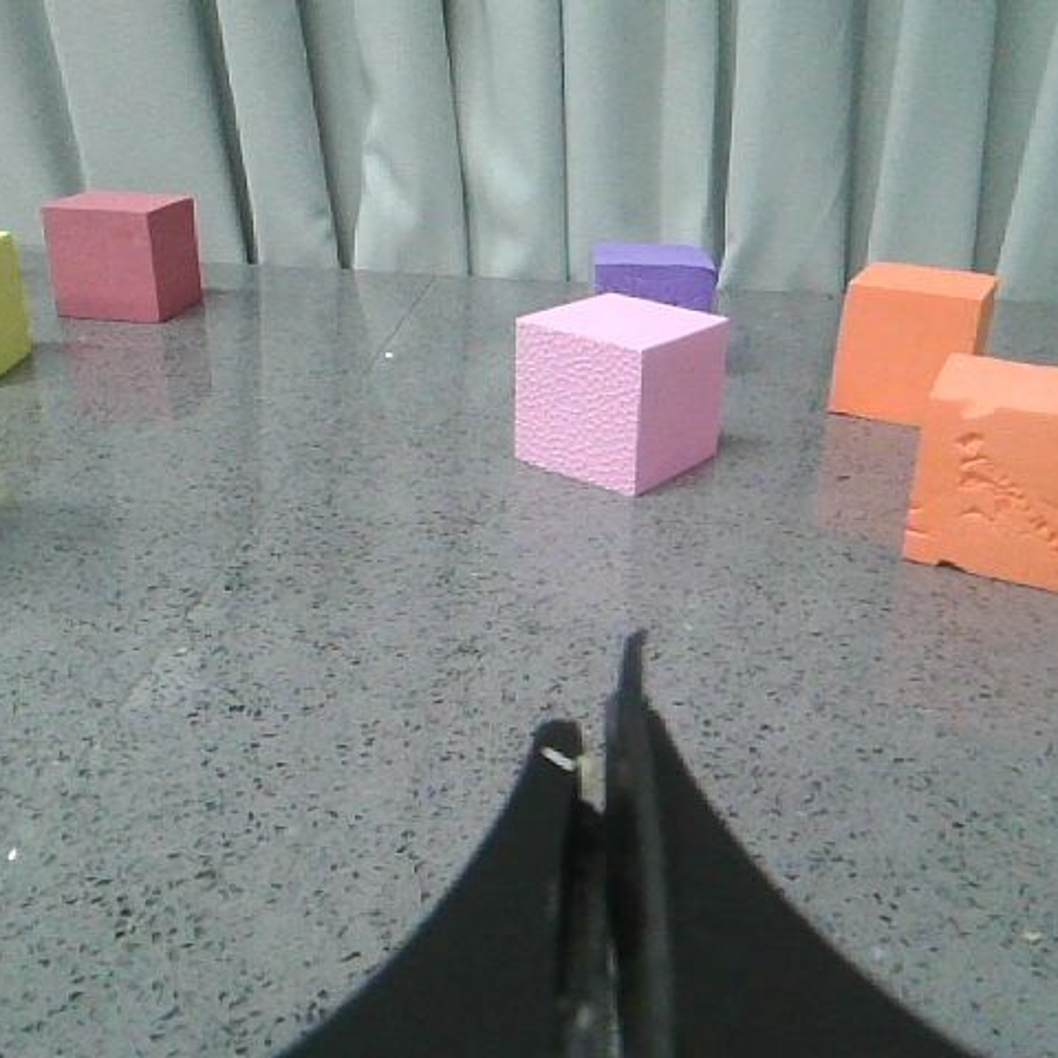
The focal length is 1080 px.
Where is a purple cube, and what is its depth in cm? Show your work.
Position in the image: (668, 274)
Endpoints: (594, 260), (715, 282)
Size in pixels = sqrt((715 - 594)^2 + (282 - 260)^2) = 123 px
Real size: about 6.1 cm
Distance = focal length * real size / size in pixels = 1080 * 6.1 / 123 = 53.6 cm
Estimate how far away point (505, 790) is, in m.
0.256
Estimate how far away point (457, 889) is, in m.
0.081
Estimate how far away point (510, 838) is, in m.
0.088
